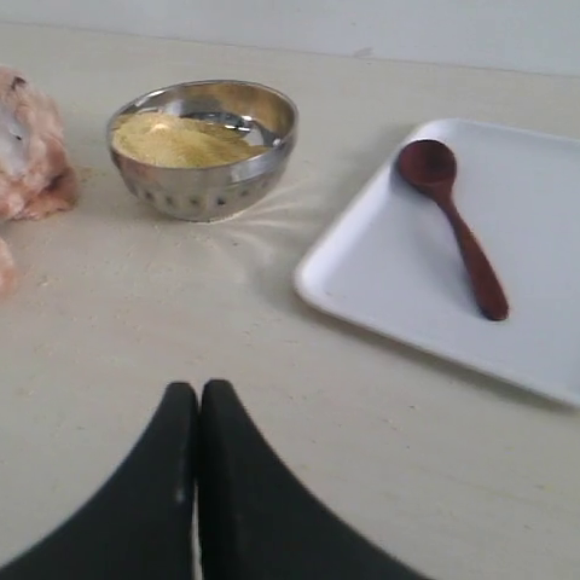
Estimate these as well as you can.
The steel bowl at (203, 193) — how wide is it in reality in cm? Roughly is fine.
12 cm

